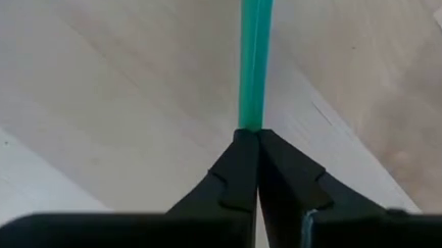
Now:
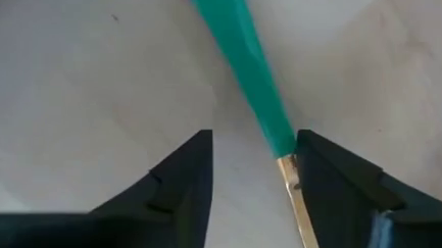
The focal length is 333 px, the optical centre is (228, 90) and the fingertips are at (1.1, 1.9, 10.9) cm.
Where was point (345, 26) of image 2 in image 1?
out of view
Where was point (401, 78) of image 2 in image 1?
out of view
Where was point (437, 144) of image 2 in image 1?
[407, 63]
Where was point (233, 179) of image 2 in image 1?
[197, 96]
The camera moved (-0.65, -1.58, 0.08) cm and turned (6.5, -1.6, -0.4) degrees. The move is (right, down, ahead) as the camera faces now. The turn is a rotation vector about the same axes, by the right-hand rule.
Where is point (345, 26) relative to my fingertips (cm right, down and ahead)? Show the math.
In image 1: out of view, so can't triangulate
Depth ~ 11.1 cm
Right of the camera = (x - centre x) * depth / focal length = (345 - 228) * 11.1 / 333 = 3.9 cm
Down from the camera = (y - centre y) * depth / focal length = (26 - 90) * 11.1 / 333 = -2.1 cm
From the fingertips = (right, down, depth) - fingertips = (3.9, -2.1, 11.1) - (1.1, 1.9, 10.9) = (2.8, -4.0, 0.2) cm
Would closing now pinch that exact spot? no
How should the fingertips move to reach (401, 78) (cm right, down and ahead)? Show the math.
In image 1: out of view, so can't triangulate
Depth ~ 11.6 cm
Right of the camera = (x - centre x) * depth / focal length = (401 - 228) * 11.6 / 333 = 6.0 cm
Down from the camera = (y - centre y) * depth / focal length = (78 - 90) * 11.6 / 333 = -0.4 cm
From the fingertips = (right, down, depth) - fingertips = (6.0, -0.4, 11.6) - (1.1, 1.9, 10.9) = (4.9, -2.3, 0.7) cm
Would closing now pinch that exact spot? no
